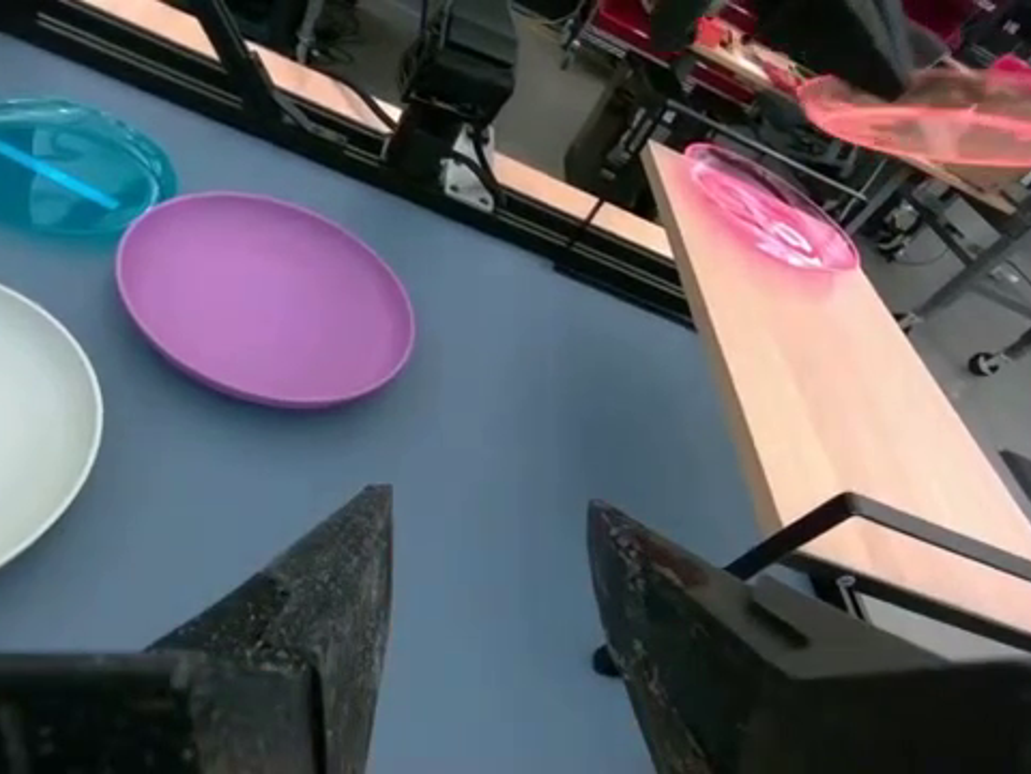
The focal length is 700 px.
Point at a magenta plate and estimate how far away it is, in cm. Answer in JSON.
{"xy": [763, 205], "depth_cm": 53.6}
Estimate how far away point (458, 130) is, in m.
0.61
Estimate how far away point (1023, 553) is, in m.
0.36
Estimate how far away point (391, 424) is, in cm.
44.2
